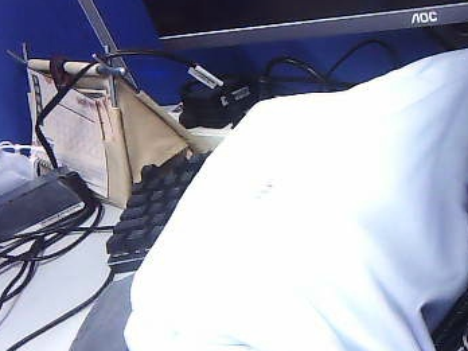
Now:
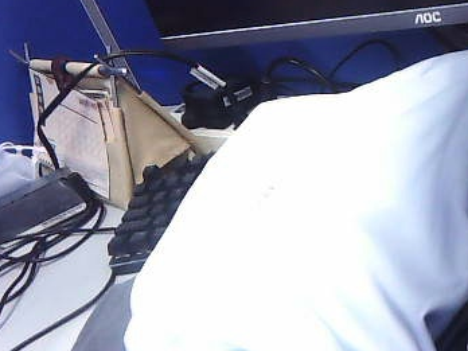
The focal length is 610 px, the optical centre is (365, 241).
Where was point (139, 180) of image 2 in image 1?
[137, 179]
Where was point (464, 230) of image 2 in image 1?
[460, 225]
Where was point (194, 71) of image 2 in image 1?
[192, 71]
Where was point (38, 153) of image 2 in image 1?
[36, 153]
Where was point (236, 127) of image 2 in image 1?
[233, 125]
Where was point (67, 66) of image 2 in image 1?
[66, 66]
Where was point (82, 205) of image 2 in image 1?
[81, 204]
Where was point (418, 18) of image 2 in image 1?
[415, 17]
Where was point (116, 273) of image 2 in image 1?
[114, 271]
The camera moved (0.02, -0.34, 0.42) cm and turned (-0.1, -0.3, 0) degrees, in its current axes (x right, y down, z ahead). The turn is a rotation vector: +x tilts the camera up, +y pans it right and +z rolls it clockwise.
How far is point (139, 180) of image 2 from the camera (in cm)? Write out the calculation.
Match in image 1: (137, 179)
Lens distortion: small
Without the rotation = (137, 179) rotated by (0.1, 0.3, 0) degrees = (141, 178)
Disparity in x = 141 − 139 = 2 px, too small to triangulate
Estimated depth ≈ 67.8 cm
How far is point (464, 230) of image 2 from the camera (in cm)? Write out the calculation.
Match in image 1: (460, 225)
Lens distortion: small
Without the rotation = (460, 225) rotated by (0.1, 0.3, 0) degrees = (463, 224)
Disparity in y = 224 − 230 = -6 px, too small to triangulate
Estimated depth ≈ 28.4 cm
